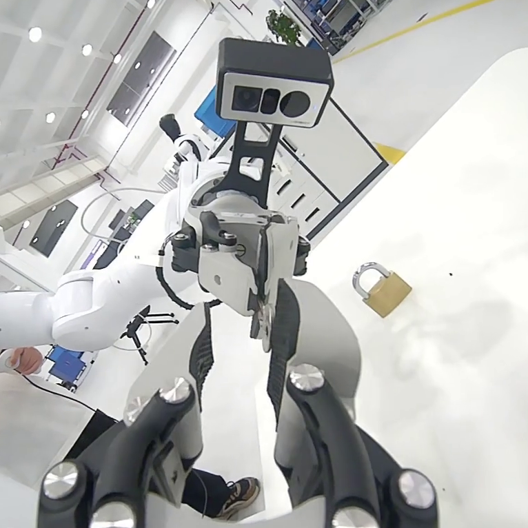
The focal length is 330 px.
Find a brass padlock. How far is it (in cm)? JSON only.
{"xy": [391, 289], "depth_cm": 34.5}
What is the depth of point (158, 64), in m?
5.470
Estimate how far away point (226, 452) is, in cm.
186.7
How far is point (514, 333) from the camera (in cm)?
23.7
